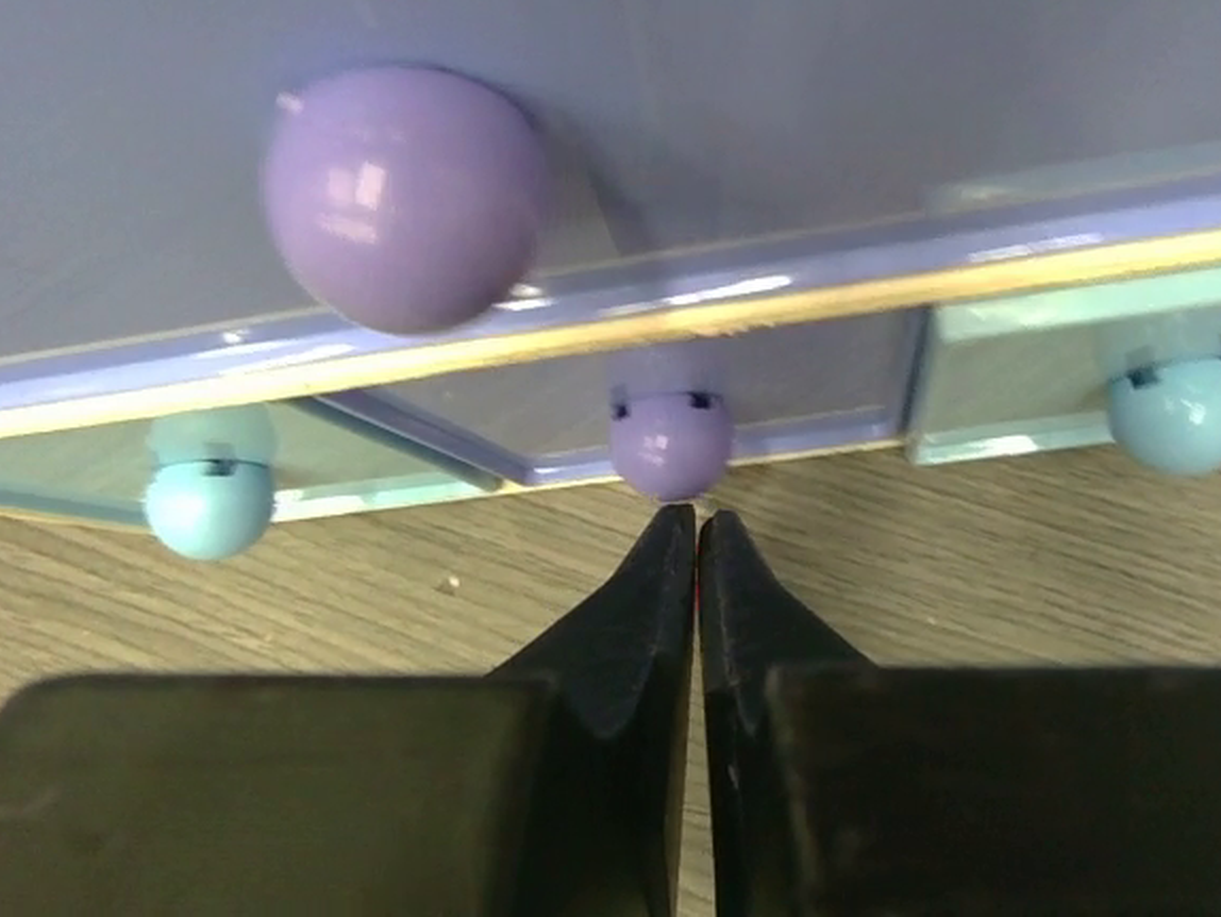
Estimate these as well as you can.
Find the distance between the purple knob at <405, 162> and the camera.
Approximately 5.8 cm.
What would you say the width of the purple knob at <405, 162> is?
Approximately 1.9 cm.
